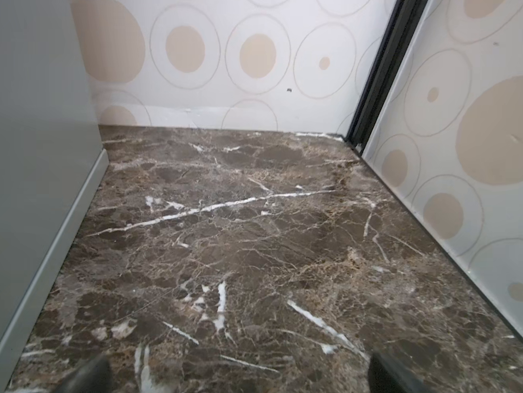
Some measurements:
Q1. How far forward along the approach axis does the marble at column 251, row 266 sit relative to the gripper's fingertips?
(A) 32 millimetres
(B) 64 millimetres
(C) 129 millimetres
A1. (C)

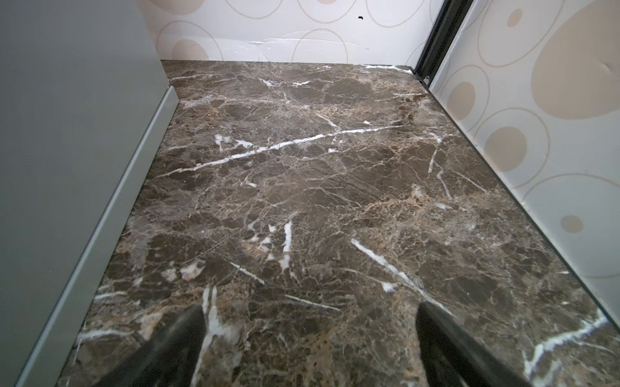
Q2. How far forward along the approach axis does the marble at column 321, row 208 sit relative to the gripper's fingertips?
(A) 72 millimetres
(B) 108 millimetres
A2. (B)

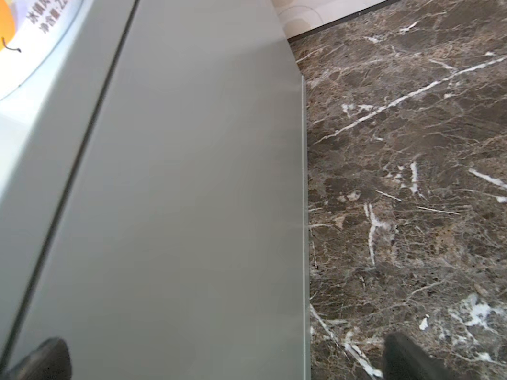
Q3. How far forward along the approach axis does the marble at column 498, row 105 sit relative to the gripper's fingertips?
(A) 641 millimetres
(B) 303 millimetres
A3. (B)

